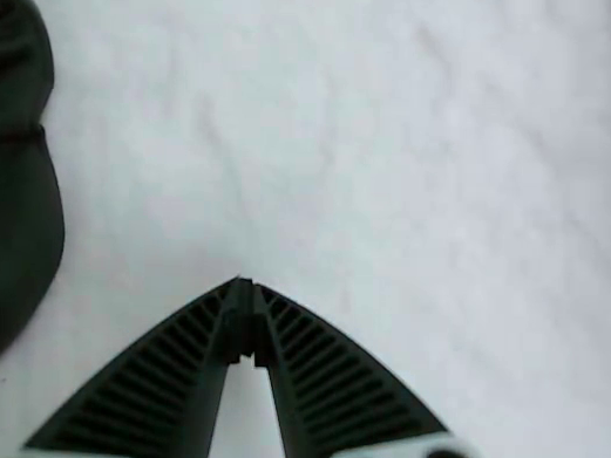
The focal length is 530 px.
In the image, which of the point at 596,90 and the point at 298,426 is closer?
the point at 298,426

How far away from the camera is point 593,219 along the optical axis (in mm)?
130

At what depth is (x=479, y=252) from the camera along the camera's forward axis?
132mm

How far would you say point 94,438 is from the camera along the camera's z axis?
0.267 ft

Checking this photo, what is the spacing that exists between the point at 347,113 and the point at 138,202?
0.191 feet

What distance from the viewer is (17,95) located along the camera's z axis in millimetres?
126

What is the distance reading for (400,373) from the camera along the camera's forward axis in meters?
0.13

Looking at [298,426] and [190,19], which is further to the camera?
[190,19]

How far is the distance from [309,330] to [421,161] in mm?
53

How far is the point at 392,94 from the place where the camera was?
131 millimetres

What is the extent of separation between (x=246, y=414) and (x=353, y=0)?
107mm

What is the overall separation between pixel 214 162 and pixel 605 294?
100mm

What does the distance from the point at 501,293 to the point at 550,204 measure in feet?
0.08

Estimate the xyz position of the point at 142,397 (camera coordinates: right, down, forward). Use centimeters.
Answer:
(-2.8, 2.9, 8.9)

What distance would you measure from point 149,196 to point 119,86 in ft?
0.10

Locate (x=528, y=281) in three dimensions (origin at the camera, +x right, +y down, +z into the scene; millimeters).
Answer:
(54, 13, 131)

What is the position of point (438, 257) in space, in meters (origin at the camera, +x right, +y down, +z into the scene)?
(0.032, 0.007, 0.132)

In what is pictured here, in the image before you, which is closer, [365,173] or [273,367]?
[273,367]

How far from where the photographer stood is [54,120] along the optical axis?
0.14 meters

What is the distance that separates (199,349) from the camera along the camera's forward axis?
0.334ft

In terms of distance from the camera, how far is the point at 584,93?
0.13 m
